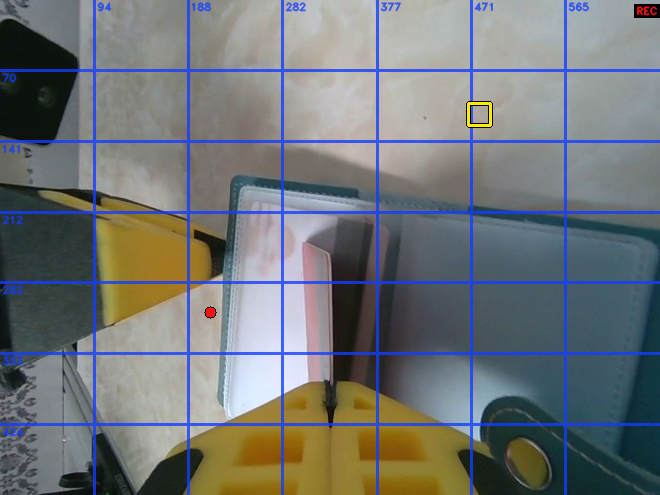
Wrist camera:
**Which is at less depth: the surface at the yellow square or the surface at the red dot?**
surface at the yellow square

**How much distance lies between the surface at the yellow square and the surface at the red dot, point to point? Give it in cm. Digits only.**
18.3

